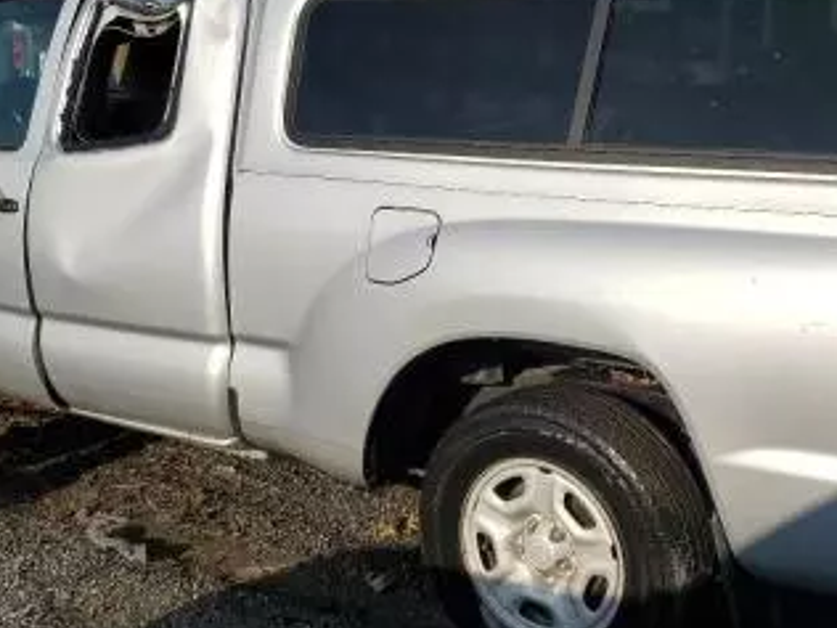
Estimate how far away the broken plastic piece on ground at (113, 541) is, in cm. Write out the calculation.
Edge pixels: (82, 525), (149, 556)
Real size ≈ 25.2 cm
Size in the image = √((149 − 82)² + (556 − 525)²) = 74 px
Focal length ≈ 1340 px
Distance from the camera = focal length × real size ÷ size in the image = 1340 × 25.2 ÷ 74 = 456.3 cm
